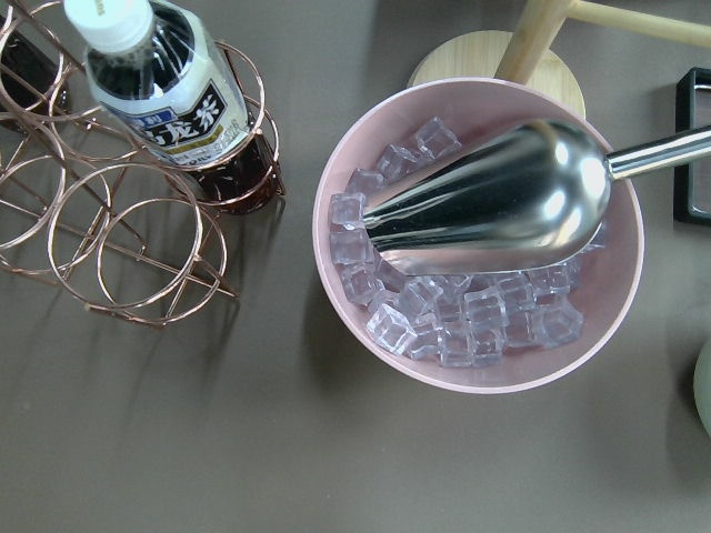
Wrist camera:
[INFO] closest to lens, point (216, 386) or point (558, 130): point (558, 130)
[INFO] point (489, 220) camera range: 12.0 inches
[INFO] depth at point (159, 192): 16.4 inches
